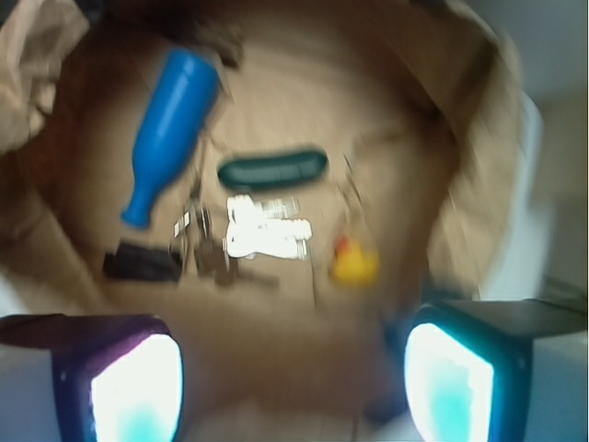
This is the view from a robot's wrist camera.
[request] i need the depth for point (126, 276)
Measure in millimeters.
[reply] 210 millimetres.
[request] Point (411, 127) is how far from the camera, in millimeters?
[reply] 216 millimetres.
[request] Point (202, 251) and point (384, 343): distance, in millimeters?
[reply] 150 millimetres.
[request] what depth is point (202, 251) at
Measure in millimeters.
[reply] 215 millimetres.
